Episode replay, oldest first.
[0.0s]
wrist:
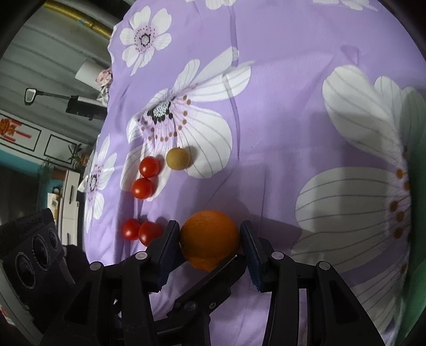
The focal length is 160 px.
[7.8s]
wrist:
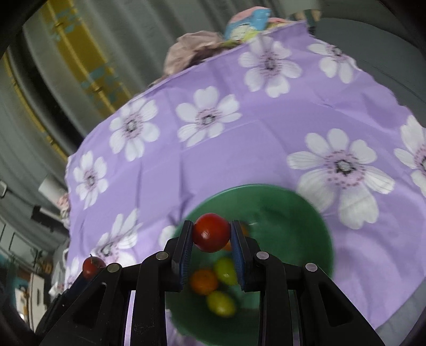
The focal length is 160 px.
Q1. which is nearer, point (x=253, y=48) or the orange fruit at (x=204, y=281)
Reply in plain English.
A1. The orange fruit at (x=204, y=281) is nearer the lens.

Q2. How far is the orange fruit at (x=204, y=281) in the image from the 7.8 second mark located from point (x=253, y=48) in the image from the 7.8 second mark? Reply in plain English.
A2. The distance is about 61.3cm.

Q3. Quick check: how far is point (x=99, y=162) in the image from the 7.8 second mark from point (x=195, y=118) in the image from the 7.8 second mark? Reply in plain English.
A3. Approximately 43.1cm.

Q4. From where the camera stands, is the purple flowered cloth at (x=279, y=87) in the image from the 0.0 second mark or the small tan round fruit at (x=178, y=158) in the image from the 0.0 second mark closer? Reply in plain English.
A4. The closer one is the purple flowered cloth.

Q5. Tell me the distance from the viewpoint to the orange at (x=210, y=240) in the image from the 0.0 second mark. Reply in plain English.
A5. About 9.8cm.

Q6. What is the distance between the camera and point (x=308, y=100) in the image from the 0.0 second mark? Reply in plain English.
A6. Estimated at 9.9cm.

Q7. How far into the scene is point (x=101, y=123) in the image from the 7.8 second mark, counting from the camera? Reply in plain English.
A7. Estimated at 54.7cm.

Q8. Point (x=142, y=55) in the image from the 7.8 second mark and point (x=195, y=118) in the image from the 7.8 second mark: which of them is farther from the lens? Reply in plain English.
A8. Point (x=142, y=55) in the image from the 7.8 second mark is deeper.

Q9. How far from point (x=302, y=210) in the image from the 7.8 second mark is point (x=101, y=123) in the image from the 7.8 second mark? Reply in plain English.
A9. Best guess: 74.5cm.

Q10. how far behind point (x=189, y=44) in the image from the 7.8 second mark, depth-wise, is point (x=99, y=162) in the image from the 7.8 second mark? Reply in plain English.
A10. by 14.5cm

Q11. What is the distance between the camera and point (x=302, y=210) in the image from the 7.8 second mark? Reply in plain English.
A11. Point (x=302, y=210) in the image from the 7.8 second mark sits about 16.7cm away.

